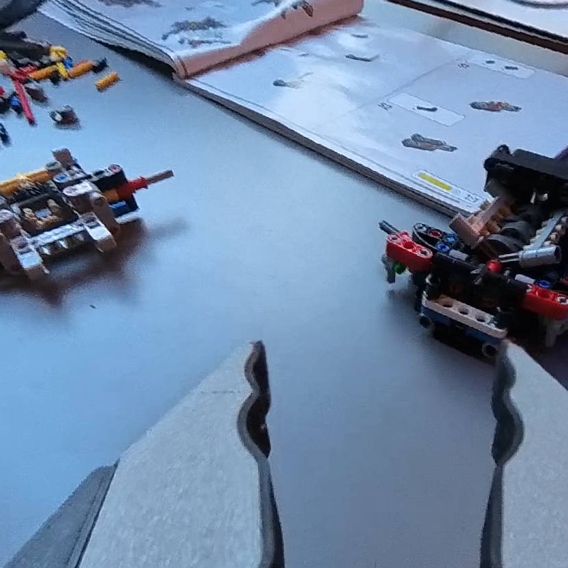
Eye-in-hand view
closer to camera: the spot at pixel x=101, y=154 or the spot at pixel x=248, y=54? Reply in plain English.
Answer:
That's the spot at pixel x=101, y=154.
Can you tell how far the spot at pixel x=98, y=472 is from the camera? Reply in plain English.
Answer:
It's 92 millimetres away.
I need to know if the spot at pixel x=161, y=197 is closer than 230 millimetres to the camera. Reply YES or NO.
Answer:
NO
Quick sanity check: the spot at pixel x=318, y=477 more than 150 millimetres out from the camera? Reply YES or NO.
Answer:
YES
